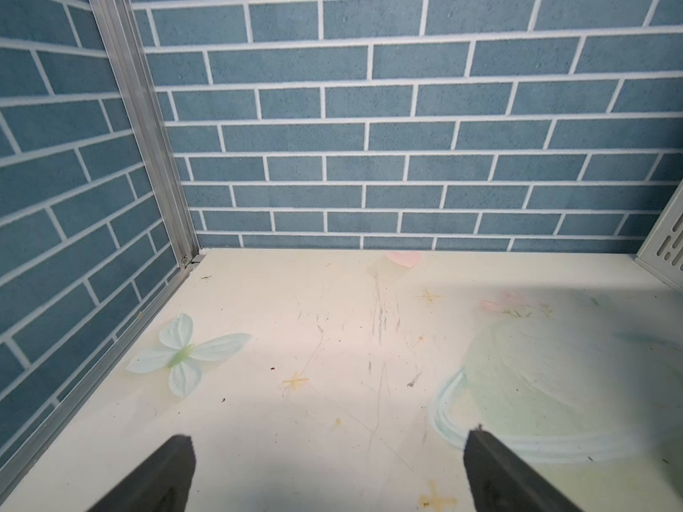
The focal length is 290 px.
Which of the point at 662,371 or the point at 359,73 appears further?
the point at 359,73

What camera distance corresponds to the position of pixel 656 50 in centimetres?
36.7

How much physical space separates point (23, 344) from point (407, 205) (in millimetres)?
484

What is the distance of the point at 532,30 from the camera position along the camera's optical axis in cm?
36.4

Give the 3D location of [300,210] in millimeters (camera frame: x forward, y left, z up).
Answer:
(480, 69, 68)

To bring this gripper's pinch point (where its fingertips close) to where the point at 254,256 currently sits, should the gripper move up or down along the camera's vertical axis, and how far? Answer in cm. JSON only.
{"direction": "up", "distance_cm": 5.3}

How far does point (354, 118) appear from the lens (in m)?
0.414

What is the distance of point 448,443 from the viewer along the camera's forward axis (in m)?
0.214

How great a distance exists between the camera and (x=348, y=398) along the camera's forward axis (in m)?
0.244

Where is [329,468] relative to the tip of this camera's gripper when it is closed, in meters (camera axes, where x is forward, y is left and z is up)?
(0.105, 0.004, -0.087)

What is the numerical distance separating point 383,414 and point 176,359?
0.681ft

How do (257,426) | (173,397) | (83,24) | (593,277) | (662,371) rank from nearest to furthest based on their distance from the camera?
(257,426) < (173,397) < (662,371) < (83,24) < (593,277)

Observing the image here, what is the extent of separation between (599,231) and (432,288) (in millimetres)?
306

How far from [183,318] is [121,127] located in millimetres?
254

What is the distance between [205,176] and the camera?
0.462 meters

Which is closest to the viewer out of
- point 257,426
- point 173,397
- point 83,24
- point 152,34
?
point 257,426

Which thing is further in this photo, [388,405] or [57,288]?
[57,288]

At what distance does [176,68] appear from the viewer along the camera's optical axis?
1.293 feet

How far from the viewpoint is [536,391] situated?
0.252 m

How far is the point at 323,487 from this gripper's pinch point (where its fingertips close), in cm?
13.2

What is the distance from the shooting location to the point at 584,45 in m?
0.368

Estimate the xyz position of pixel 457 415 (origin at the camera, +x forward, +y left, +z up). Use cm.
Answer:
(23.2, -9.5, -12.3)

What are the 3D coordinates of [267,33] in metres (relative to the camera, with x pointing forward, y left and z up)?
(0.375, 0.095, 0.263)

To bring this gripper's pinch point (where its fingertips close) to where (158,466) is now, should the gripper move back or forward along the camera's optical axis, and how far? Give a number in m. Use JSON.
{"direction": "back", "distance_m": 0.021}

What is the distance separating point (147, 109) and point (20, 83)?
14.4 cm

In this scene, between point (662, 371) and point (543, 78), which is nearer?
point (662, 371)

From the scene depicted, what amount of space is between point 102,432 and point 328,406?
0.601ft
